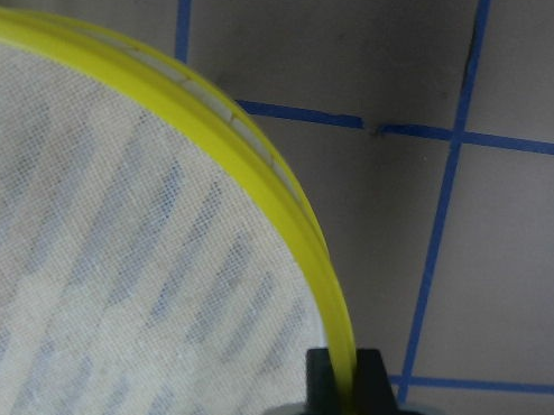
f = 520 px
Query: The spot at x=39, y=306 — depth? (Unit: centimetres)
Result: Somewhere near 17.1 centimetres.
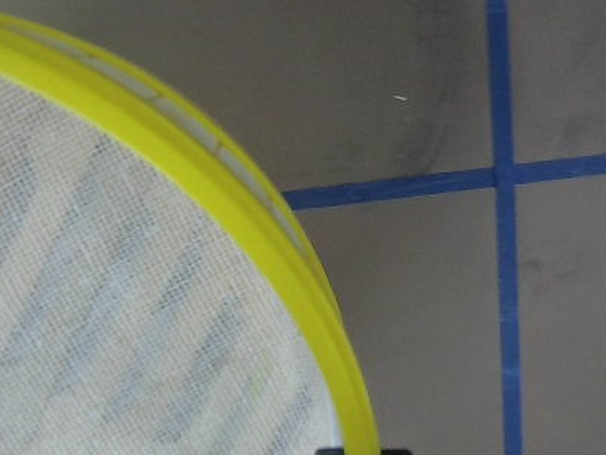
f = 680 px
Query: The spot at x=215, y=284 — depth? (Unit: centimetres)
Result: Somewhere near 15.8 centimetres.
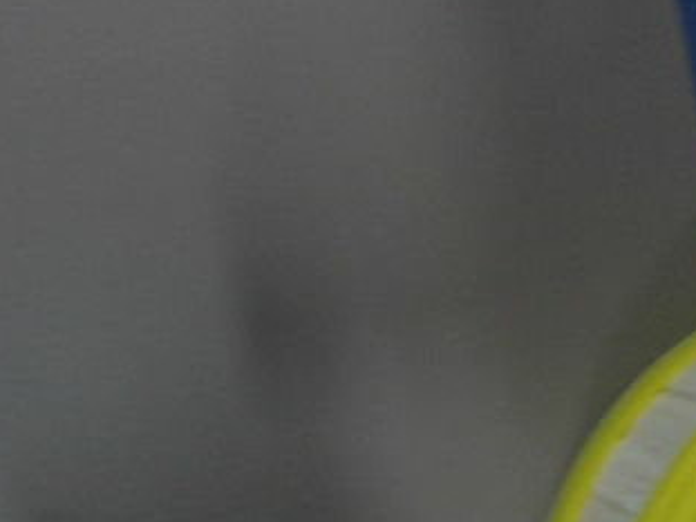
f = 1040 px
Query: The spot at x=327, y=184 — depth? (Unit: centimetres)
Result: Somewhere near 29.0 centimetres.
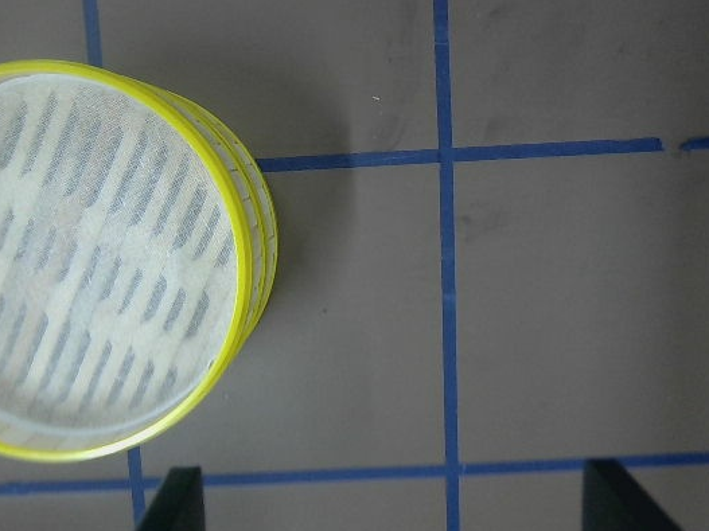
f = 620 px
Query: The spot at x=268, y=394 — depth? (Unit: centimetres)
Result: Somewhere near 47.3 centimetres.
